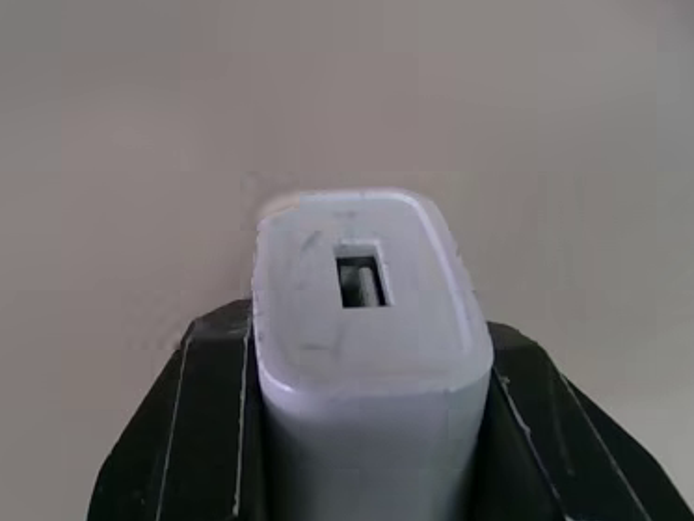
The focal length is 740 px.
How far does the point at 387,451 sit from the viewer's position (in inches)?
2.78

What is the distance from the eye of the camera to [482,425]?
0.075 metres

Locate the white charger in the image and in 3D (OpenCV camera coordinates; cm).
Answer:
[365, 347], at (0.2, 0.8, 7.2)

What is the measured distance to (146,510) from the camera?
2.32 inches

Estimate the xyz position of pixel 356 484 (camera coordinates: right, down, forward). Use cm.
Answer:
(0.1, 2.2, 7.3)

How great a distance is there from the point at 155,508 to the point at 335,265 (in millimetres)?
33

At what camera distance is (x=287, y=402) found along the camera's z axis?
68mm

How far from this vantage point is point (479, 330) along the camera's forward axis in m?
0.075

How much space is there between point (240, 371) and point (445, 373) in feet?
0.068

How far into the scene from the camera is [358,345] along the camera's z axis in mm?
72

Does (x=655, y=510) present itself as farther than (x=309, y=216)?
No

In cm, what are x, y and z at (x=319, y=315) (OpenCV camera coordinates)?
(-0.3, 0.6, 7.5)

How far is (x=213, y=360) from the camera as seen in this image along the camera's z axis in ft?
0.250

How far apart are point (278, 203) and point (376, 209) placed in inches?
0.99

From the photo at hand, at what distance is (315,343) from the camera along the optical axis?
72 mm

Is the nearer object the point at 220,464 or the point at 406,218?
the point at 220,464
